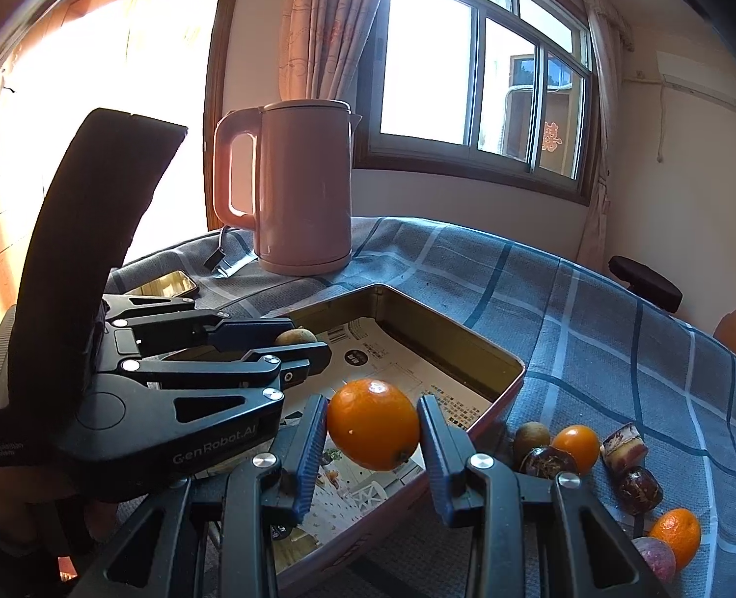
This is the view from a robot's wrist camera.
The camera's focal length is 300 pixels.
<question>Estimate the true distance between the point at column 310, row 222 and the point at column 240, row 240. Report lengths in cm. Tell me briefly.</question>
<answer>It's about 15 centimeters.</answer>
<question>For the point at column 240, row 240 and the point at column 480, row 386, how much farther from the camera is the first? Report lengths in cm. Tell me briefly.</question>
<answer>Just about 24 centimeters.</answer>
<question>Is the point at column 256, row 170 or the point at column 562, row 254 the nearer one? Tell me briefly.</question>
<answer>The point at column 256, row 170 is the nearer one.</answer>
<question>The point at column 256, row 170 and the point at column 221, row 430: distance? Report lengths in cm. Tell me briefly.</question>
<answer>Best guess: 36 centimeters.</answer>
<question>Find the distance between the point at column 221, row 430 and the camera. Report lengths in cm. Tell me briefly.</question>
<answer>About 8 centimeters.</answer>
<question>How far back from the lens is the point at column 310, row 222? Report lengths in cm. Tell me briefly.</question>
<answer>37 centimeters from the camera.</answer>
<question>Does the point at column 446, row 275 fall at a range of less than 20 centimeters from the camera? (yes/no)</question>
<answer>No</answer>
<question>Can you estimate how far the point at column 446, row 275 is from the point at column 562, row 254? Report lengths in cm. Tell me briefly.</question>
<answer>Roughly 203 centimeters in a straight line.</answer>
